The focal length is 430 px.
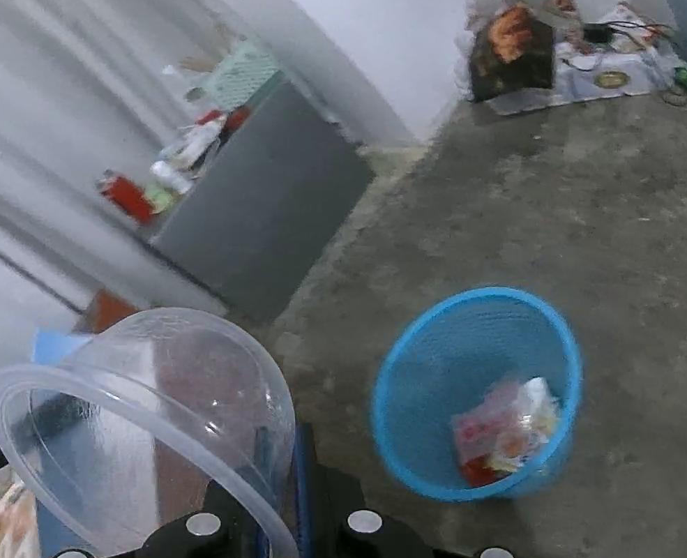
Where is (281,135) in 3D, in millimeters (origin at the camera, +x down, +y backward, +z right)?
(-372, -1060, -149)

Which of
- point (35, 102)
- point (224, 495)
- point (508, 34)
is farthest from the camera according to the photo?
point (35, 102)

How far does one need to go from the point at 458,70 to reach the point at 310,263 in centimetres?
75.5

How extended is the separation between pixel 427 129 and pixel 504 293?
85.4 centimetres

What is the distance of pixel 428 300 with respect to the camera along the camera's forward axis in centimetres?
86.0

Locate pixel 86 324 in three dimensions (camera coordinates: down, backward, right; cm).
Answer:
(9.3, -86.6, -59.3)

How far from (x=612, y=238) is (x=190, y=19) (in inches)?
51.56

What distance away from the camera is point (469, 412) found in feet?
1.940

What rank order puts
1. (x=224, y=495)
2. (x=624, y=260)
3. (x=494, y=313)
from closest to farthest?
(x=224, y=495) < (x=494, y=313) < (x=624, y=260)

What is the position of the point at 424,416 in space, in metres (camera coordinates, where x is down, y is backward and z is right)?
(0.182, -0.557, 0.114)

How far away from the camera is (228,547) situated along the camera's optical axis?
0.068m

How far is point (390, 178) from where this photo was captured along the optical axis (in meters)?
1.217

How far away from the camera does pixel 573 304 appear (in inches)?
25.39

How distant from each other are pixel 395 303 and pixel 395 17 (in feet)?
2.653

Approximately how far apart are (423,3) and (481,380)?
1098mm

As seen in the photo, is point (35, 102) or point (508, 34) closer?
point (508, 34)

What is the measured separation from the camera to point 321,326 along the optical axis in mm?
1025

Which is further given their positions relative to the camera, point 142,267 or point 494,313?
point 142,267

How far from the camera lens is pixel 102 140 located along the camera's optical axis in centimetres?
108.9

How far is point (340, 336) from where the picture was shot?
0.962 meters

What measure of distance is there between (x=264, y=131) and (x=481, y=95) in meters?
0.547

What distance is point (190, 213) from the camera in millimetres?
963
